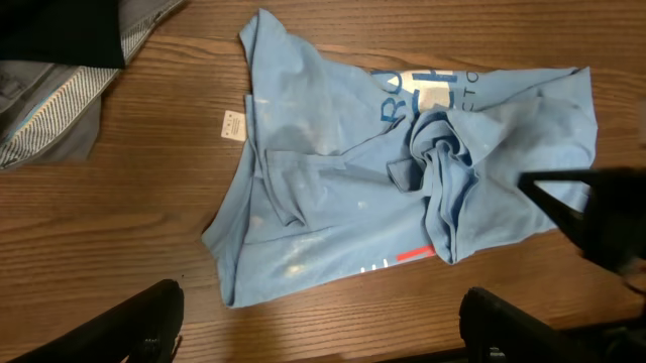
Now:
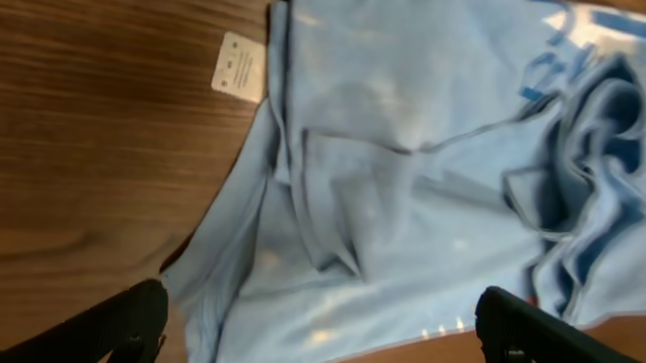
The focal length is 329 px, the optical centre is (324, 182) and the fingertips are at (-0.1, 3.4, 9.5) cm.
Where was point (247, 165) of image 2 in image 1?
[242, 172]
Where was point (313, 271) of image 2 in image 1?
[284, 228]
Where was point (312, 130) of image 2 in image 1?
[268, 149]
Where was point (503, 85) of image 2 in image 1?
[369, 116]
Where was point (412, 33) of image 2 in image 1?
[312, 99]
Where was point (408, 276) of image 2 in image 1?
[341, 229]
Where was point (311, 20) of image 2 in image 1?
[263, 100]
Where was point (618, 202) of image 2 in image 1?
[464, 173]
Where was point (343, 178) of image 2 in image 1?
[286, 171]
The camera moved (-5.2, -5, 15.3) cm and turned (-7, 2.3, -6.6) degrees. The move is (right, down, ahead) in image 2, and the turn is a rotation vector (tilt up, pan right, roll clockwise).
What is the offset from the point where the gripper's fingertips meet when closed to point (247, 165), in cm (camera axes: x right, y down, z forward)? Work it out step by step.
Match in image 1: (242, 172)
Lens distortion: small
Without the rotation = (242, 172) rotated by (7, -2.3, 6.6) degrees = (231, 121)
Shift in y = 121 - 165 = -44 px
Pixels from centre = 121 - 182 = -61 px
Depth = (focal length · move down - pixels from centre · move ahead) / shift = (329 · (-5) - (-61) · 15.3) / (-44) = (-1645 - (-933.3)) / (-44) = -711.7 / (-44) = 16.2 cm
Right of the camera = (x - centre x) · depth / focal length = (247 - 324) · 16.2 / 329 = -3.8 cm
Down from the camera = (y - centre y) · depth / focal length = (165 - 182) · 16.2 / 329 = -0.8 cm
Offset = (right, down, depth) - fingertips = (-3.8, -0.8, 16.2) - (-0.1, 3.4, 9.5) = (-3.7, -4.2, 6.7) cm
Between the fingers? no
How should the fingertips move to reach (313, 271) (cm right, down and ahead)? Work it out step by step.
Match in image 1: (284, 228)
Lens distortion: small
Without the rotation = (284, 228) rotated by (7, -2.3, 6.6) degrees = (268, 182)
Shift in y = 182 - 271 = -89 px
Pixels from centre = 182 - 182 = 0 px
Depth = (focal length · move down - pixels from centre · move ahead) / shift = (329 · (-5) - 0 · 15.3) / (-89) = (-1645 - 0) / (-89) = -1645 / (-89) = 18.5 cm
Right of the camera = (x - centre x) · depth / focal length = (313 - 324) · 18.5 / 329 = -0.6 cm
Down from the camera = (y - centre y) · depth / focal length = (271 - 182) · 18.5 / 329 = 5.0 cm
Offset = (right, down, depth) - fingertips = (-0.6, 5.0, 18.5) - (-0.1, 3.4, 9.5) = (-0.5, 1.6, 9.0) cm
Between the fingers? no
